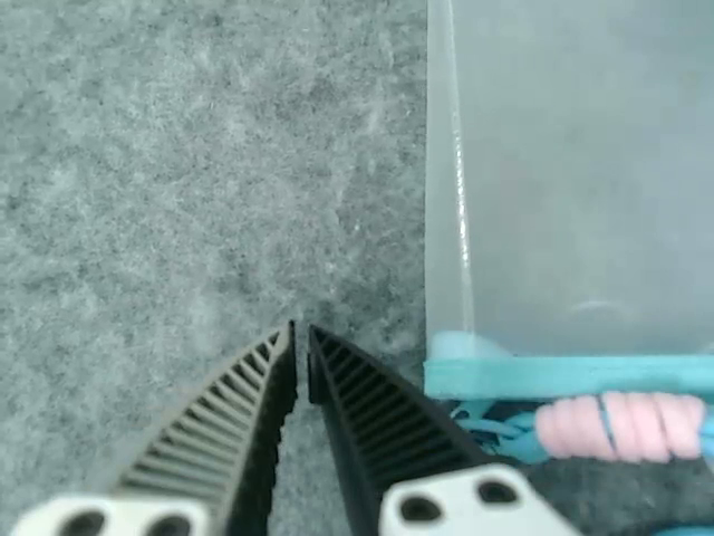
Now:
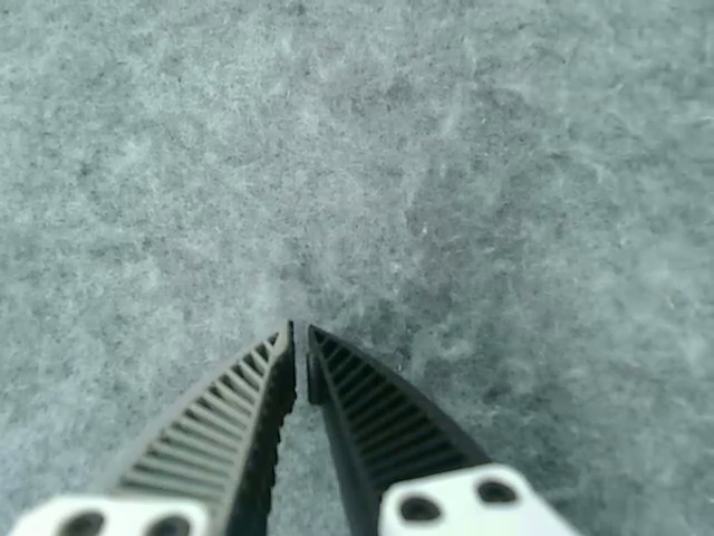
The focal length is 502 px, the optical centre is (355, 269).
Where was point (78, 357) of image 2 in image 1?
[22, 393]
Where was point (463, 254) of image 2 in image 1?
[398, 246]
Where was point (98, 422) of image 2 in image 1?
[47, 458]
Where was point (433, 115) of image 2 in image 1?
[357, 112]
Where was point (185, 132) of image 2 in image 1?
[111, 154]
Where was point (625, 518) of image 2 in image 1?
[578, 489]
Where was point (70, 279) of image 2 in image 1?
[8, 315]
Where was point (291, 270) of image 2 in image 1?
[229, 282]
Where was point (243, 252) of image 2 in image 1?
[180, 269]
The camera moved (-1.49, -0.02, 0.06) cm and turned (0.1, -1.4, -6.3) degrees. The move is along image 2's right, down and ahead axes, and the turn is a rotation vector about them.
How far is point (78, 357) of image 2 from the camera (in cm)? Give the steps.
Match in image 1: (22, 393)
Lens distortion: small
With the camera's turn undone = (22, 393) rotated by (-0.1, 1.4, 6.3) degrees = (28, 356)
Parallax in x = 28 - 78 = -50 px
Pixels from centre = 28 - 355 = -327 px
Depth = (focal length * move right - pixels from centre * move ahead) / parallax = (502 * (-1.49) - (-327) * 0.06) / (-50) = (-747.98 - (-19.62)) / (-50) = -728.36 / (-50) = 14.6 cm
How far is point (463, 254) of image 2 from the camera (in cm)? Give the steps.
Match in image 1: (398, 246)
Lens distortion: small
With the camera's turn undone = (398, 246) rotated by (-0.1, 1.4, 6.3) degrees = (413, 252)
Parallax in x = 413 - 463 = -50 px
Pixels from centre = 413 - 355 = 58 px
Depth = (focal length * move right - pixels from centre * move ahead) / parallax = (502 * (-1.49) - 58 * 0.06) / (-50) = (-747.98 - 3.48) / (-50) = -751.46 / (-50) = 15.0 cm
